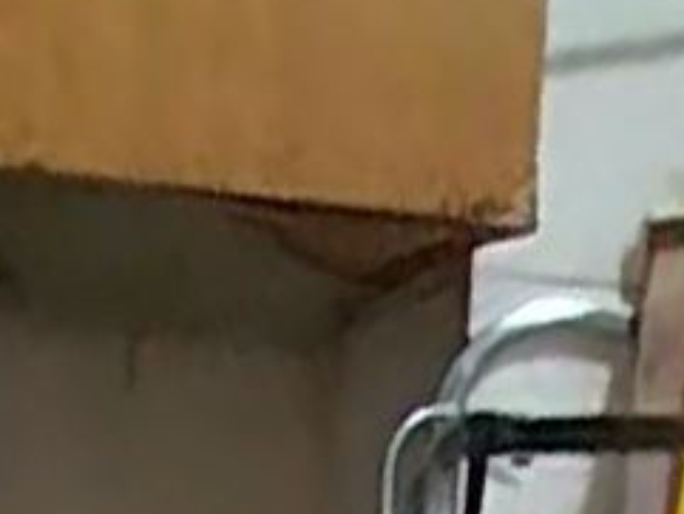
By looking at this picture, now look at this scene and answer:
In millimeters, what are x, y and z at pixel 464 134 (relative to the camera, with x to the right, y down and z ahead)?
(42, -43, 700)

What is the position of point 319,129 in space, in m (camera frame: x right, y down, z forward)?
(-0.007, -0.040, 0.636)

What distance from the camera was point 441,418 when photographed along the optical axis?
607 millimetres

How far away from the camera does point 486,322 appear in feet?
2.065

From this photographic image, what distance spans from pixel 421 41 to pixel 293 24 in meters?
0.065

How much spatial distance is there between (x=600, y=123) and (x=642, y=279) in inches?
2.52

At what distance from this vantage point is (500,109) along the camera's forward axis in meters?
0.703

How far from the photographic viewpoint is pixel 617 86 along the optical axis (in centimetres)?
59.4

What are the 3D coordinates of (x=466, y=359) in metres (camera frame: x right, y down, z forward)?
(0.039, 0.032, 0.636)

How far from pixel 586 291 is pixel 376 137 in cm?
8.7

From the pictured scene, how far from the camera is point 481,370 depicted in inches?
25.14

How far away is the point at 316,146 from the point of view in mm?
645

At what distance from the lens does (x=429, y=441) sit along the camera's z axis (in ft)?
1.995

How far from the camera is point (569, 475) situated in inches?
24.03

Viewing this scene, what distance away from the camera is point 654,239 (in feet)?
2.046
